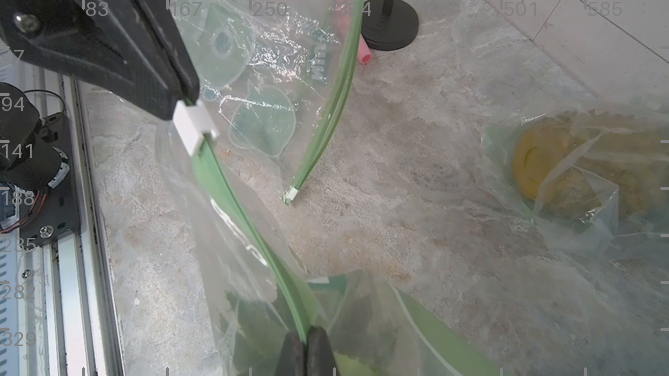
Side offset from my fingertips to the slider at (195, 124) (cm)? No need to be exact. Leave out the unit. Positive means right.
-4

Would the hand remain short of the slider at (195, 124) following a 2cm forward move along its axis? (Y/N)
Y.

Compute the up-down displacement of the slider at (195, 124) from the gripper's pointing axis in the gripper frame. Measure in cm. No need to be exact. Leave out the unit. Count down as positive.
-5

